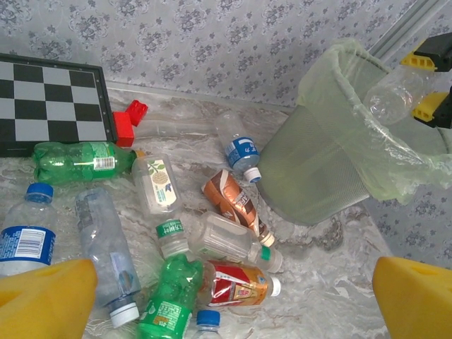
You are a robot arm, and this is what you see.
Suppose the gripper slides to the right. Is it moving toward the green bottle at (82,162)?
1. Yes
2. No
2.
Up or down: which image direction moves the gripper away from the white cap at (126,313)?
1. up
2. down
1.
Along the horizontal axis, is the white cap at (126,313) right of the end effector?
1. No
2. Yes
1.
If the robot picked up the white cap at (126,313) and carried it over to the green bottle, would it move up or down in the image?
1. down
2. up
2.
